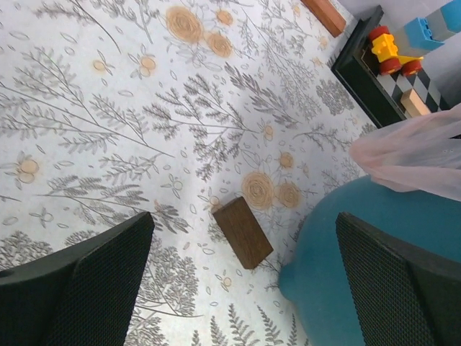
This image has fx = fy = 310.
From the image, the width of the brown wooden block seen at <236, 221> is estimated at 1.2in.
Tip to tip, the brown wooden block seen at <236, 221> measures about 2.3in.
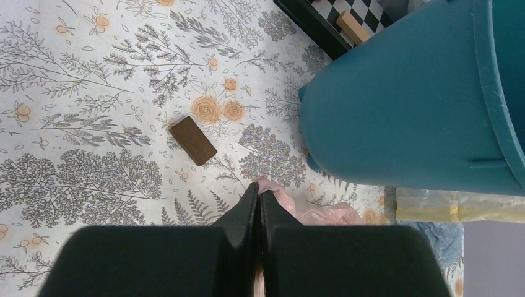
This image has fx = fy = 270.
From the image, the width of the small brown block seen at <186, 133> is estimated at 1.2in.
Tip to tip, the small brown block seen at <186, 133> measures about 2.3in.
